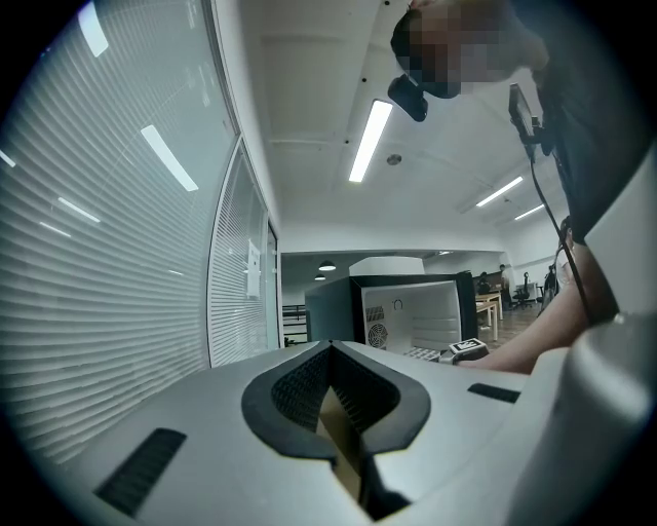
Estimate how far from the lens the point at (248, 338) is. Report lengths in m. about 1.096 m
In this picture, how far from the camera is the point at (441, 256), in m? about 4.271 m
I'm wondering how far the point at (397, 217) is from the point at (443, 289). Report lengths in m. about 3.553 m
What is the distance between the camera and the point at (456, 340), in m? about 0.386 m
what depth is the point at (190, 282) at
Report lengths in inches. about 20.8 in
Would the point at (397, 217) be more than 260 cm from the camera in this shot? yes
